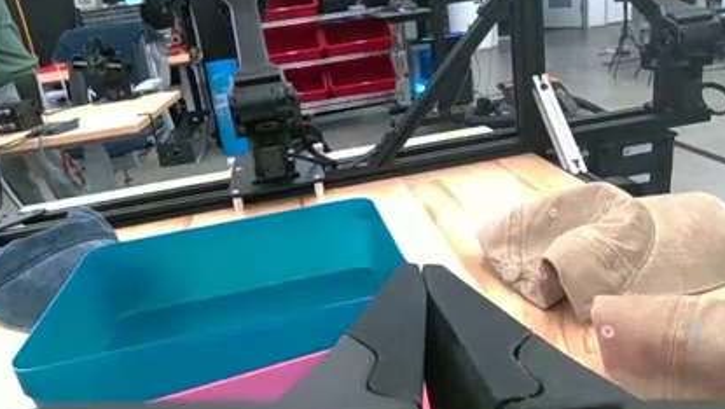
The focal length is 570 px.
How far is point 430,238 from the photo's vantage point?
1.887ft

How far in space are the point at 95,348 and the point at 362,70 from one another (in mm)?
3877

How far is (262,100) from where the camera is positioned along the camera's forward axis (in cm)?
70.3

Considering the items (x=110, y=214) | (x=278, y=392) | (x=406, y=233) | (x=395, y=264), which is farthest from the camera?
(x=110, y=214)

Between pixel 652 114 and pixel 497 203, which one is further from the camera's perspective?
pixel 652 114

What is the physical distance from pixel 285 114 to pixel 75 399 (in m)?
0.470

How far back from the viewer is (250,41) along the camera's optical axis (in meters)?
0.725

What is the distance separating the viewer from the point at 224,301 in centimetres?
49.3

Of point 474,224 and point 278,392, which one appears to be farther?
point 474,224

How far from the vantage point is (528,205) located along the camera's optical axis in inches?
19.49

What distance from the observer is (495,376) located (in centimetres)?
6.5

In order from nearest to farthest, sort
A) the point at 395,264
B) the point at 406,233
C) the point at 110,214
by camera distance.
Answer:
1. the point at 395,264
2. the point at 406,233
3. the point at 110,214

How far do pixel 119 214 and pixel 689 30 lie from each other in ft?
2.621

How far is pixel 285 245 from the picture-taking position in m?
0.496

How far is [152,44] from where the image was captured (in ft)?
9.030

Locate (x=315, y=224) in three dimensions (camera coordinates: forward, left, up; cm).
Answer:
(49.4, 4.1, -1.7)

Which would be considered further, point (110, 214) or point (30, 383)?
point (110, 214)

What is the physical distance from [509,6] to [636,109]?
0.897 feet

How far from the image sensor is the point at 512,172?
0.723 meters

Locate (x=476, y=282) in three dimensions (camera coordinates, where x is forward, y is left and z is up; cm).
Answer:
(47.9, -9.6, -6.6)

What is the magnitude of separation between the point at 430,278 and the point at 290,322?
24.2cm

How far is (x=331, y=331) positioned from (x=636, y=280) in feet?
0.721

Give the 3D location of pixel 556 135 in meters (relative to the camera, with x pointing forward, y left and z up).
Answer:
(0.723, -0.250, 0.089)
